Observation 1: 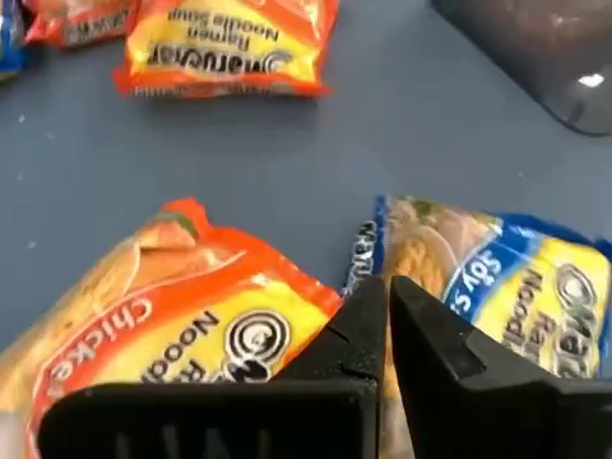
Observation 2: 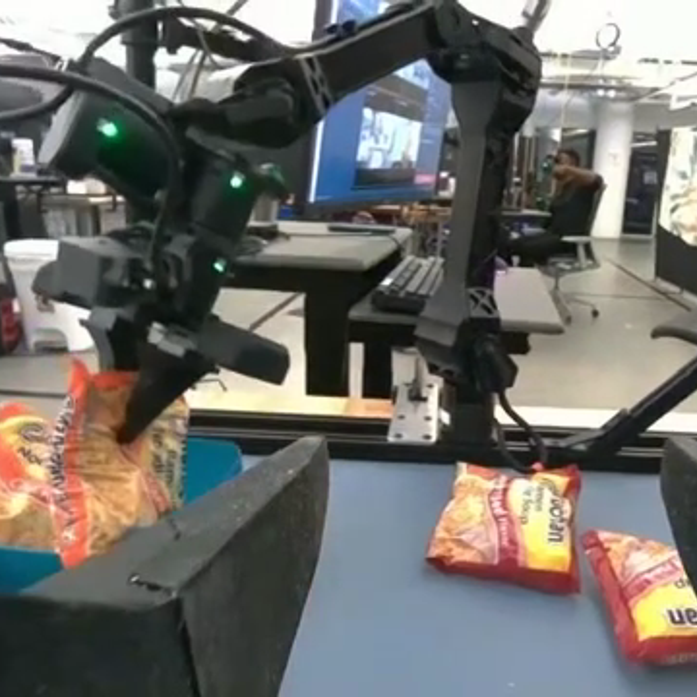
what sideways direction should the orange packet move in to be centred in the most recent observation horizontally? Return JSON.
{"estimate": "left"}
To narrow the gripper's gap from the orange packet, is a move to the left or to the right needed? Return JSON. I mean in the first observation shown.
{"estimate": "left"}
